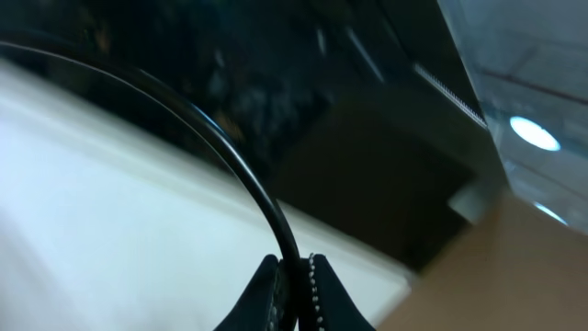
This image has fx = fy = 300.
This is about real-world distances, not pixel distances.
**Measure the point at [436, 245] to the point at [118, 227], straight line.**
approx. 88.2 centimetres

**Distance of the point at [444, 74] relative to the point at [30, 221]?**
approx. 76.6 centimetres

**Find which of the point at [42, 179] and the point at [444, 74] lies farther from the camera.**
the point at [444, 74]

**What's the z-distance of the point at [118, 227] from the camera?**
approx. 37.5 centimetres

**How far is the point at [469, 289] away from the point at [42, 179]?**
approx. 96.6 centimetres

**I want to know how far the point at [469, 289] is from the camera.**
approx. 82.3 centimetres

